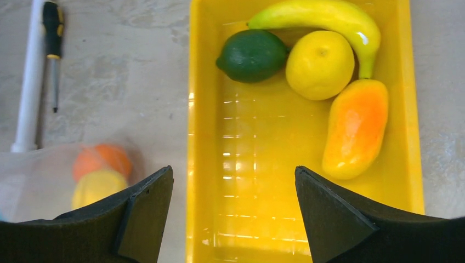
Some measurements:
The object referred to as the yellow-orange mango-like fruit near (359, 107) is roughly 11cm long.
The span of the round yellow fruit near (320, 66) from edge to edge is 7cm.
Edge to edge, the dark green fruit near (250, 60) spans 7cm.
